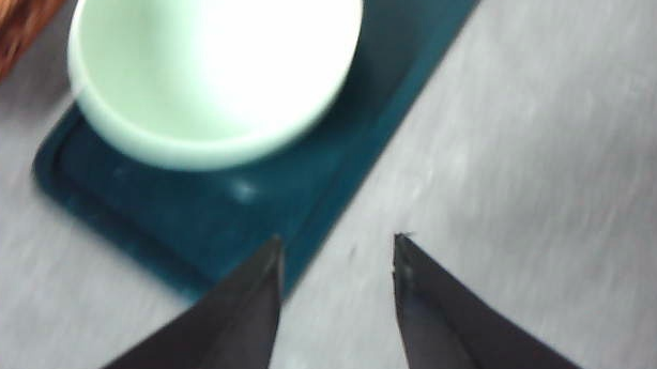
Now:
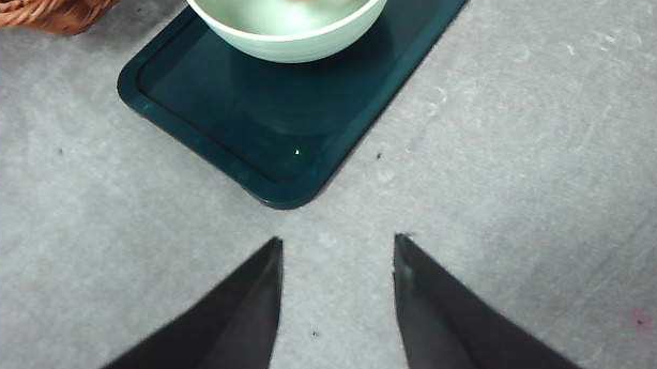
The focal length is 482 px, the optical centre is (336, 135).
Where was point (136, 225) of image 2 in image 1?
[73, 350]
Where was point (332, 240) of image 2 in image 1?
[300, 367]
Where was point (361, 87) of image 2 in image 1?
[328, 161]
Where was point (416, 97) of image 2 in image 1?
[397, 172]
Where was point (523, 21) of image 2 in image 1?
[530, 59]
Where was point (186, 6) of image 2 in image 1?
hidden
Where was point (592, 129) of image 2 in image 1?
[614, 212]
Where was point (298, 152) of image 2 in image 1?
hidden
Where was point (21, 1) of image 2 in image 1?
out of view
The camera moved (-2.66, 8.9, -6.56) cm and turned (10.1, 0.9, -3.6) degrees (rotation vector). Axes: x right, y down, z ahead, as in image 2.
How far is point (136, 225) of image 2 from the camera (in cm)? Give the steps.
Same point in image 1: (73, 350)
Lens distortion: small
Without the rotation = (73, 350) rotated by (-10.1, -0.9, 3.6) degrees = (19, 444)
Shift in y = 444 - 225 = 219 px
Pixels from centre = 444 - 135 = 309 px
Depth = (focal length · move down - pixels from centre · move ahead) / shift = (482 · 8.9 - 309 · (-6.56)) / 219 = (4289.8 - (-2027.04)) / 219 = 6316.84 / 219 = 28.8 cm
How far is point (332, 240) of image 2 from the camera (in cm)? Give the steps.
Same point in image 1: (300, 367)
Lens distortion: small
Without the rotation = (300, 367) rotated by (-10.1, -0.9, 3.6) degrees = (269, 480)
Shift in y = 480 - 240 = 240 px
Pixels from centre = 480 - 135 = 345 px
Depth = (focal length · move down - pixels from centre · move ahead) / shift = (482 · 8.9 - 345 · (-6.56)) / 240 = (4289.8 - (-2263.2)) / 240 = 6553 / 240 = 27.3 cm
